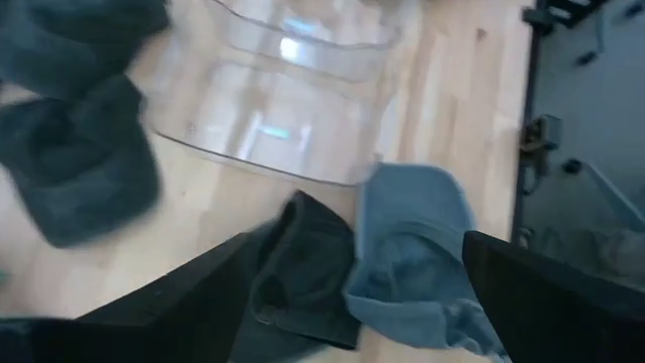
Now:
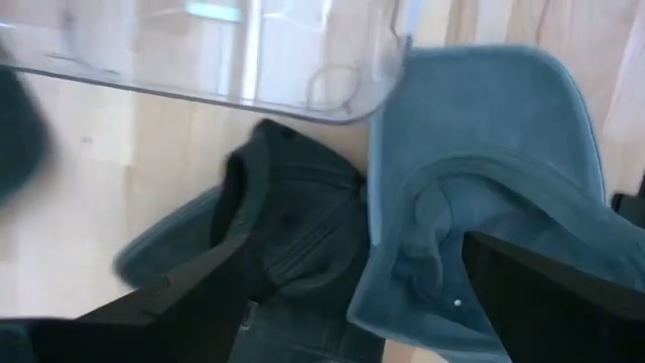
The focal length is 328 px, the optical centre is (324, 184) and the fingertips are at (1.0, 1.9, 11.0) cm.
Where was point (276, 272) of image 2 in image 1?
[291, 288]
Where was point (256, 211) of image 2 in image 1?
[285, 247]
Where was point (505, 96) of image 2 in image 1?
[426, 189]
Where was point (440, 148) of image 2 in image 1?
[397, 215]
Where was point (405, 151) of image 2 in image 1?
[377, 213]
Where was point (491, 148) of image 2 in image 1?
[424, 218]
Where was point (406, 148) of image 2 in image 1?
[378, 214]
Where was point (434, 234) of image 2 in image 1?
[391, 265]
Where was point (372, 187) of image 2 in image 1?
[359, 230]
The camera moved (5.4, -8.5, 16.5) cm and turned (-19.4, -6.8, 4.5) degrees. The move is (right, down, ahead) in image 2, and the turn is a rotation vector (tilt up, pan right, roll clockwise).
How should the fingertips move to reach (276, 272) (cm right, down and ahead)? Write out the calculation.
Same point in image 1: (291, 288)
Lens distortion: small
Corrected for the turn = (291, 288) rotated by (19.4, 6.8, -4.5) degrees = (335, 174)
Shift in y = 174 - 272 = -98 px
Pixels from centre = 174 - 184 = -10 px
Depth = (focal length * move down - pixels from centre * move ahead) / shift = (328 * (-8.5) - (-10) * 16.5) / (-98) = (-2788 - (-165)) / (-98) = -2623 / (-98) = 26.8 cm
Right of the camera = (x - centre x) * depth / focal length = (276 - 324) * 26.8 / 328 = -3.9 cm
Down from the camera = (y - centre y) * depth / focal length = (272 - 184) * 26.8 / 328 = 7.2 cm
From the fingertips = (right, down, depth) - fingertips = (-3.9, 7.2, 26.8) - (1.0, 1.9, 11.0) = (-4.9, 5.3, 15.8) cm
Is that point where the fingertips would close? no
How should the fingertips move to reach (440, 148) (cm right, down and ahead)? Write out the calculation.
Same point in image 1: (397, 215)
Lens distortion: small
Corrected for the turn = (397, 215) rotated by (19.4, 6.8, -4.5) degrees = (440, 93)
Shift in y = 93 - 148 = -55 px
Pixels from centre = 93 - 184 = -91 px
Depth = (focal length * move down - pixels from centre * move ahead) / shift = (328 * (-8.5) - (-91) * 16.5) / (-55) = (-2788 - (-1501.5)) / (-55) = -1286.5 / (-55) = 23.4 cm
Right of the camera = (x - centre x) * depth / focal length = (440 - 324) * 23.4 / 328 = 8.3 cm
Down from the camera = (y - centre y) * depth / focal length = (148 - 184) * 23.4 / 328 = -2.6 cm
From the fingertips = (right, down, depth) - fingertips = (8.3, -2.6, 23.4) - (1.0, 1.9, 11.0) = (7.3, -4.5, 12.4) cm
Is that point where the fingertips would close? no
